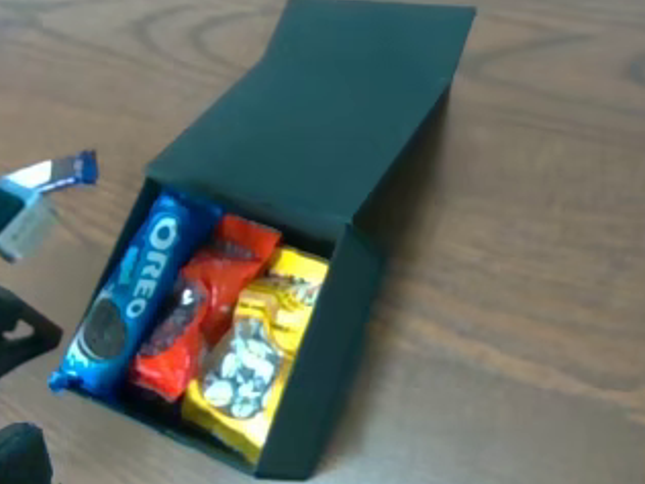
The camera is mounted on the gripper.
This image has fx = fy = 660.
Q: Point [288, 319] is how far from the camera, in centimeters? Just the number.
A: 49.0
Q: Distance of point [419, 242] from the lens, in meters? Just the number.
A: 0.524
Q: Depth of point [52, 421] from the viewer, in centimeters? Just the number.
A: 61.4
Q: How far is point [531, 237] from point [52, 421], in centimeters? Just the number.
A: 45.0
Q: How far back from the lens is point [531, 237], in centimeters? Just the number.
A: 48.6
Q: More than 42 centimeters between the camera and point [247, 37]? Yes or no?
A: Yes
